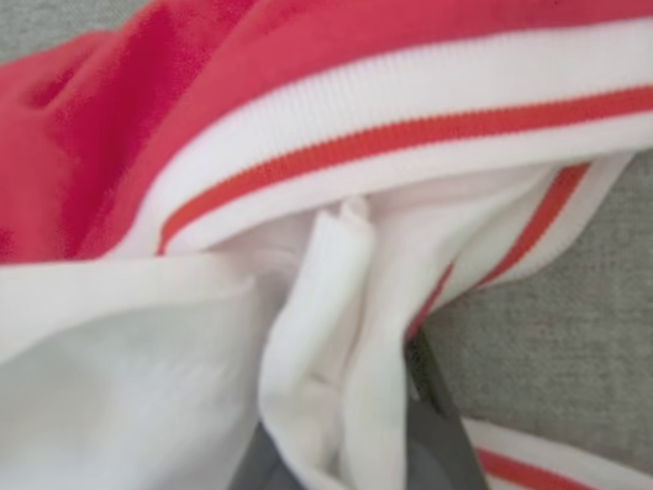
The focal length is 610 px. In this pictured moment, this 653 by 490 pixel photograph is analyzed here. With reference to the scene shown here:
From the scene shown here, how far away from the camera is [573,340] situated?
0.331ft

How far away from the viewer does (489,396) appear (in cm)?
10.4

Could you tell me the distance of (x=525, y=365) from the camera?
0.10 metres

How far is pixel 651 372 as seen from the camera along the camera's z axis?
9.6 cm

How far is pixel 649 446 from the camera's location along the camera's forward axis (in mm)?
95
